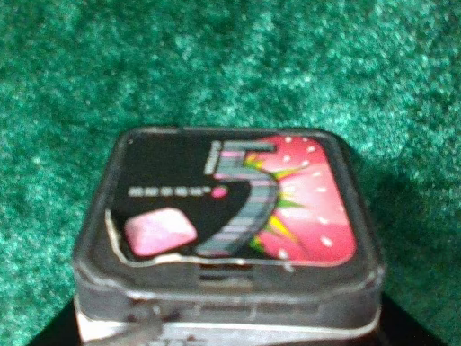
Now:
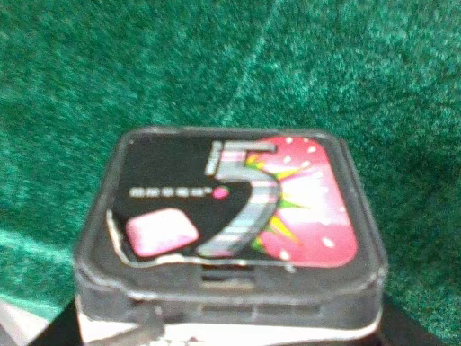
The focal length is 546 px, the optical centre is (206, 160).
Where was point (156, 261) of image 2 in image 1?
moved
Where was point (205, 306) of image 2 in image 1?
moved
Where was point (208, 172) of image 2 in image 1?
moved
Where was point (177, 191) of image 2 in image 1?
moved
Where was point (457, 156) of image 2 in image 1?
out of view
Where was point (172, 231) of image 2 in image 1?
moved
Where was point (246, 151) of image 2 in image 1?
moved
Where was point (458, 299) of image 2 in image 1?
out of view
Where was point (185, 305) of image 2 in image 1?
moved
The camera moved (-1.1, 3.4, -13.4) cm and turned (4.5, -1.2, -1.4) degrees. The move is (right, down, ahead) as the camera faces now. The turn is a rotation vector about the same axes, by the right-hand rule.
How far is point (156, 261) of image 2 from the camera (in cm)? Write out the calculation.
Match in image 1: it moved, so can't triangulate
Estimated depth ~ 7.2 cm
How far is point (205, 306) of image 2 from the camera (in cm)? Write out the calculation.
Match in image 1: it moved, so can't triangulate
Estimated depth ~ 7.0 cm
